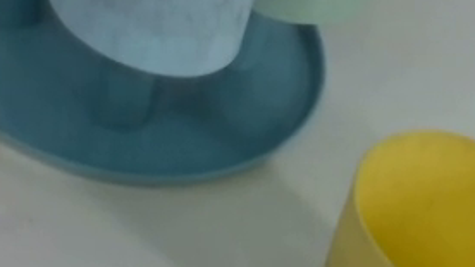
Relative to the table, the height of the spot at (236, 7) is 8.8 cm.
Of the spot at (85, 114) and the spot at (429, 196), the spot at (429, 196) is higher.
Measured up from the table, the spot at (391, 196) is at 6.1 cm.
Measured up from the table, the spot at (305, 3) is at 6.9 cm.
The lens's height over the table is 32.1 cm.
